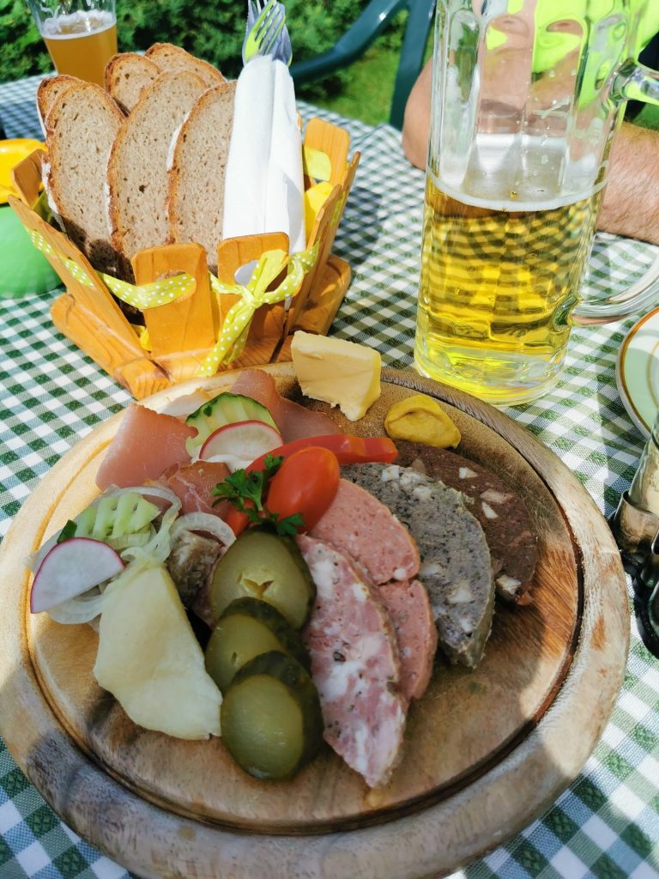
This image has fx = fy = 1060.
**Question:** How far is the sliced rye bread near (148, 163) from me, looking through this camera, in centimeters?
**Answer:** 72.0

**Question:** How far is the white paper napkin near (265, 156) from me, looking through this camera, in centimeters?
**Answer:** 70.3

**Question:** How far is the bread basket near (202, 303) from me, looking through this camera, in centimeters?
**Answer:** 68.4

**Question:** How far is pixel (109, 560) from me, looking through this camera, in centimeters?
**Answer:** 54.0

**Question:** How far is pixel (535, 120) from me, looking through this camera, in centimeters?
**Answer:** 61.1

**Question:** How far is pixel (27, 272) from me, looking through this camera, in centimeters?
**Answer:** 80.1

